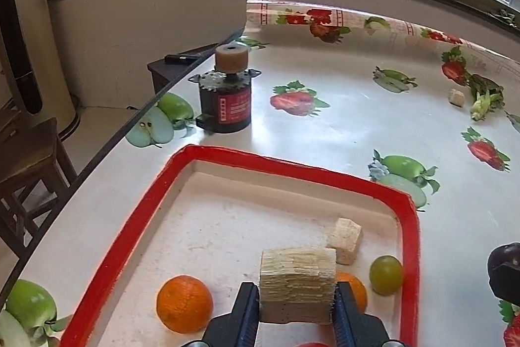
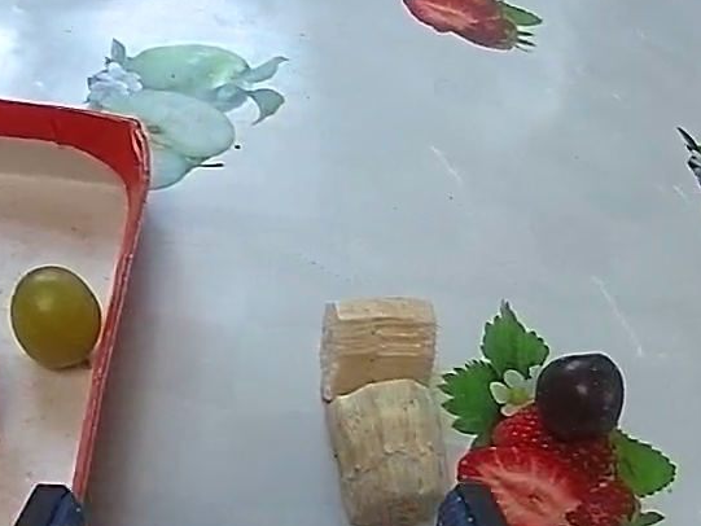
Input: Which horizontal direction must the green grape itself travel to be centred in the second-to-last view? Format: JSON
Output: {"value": "left"}
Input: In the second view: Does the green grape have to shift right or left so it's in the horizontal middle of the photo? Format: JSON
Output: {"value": "right"}
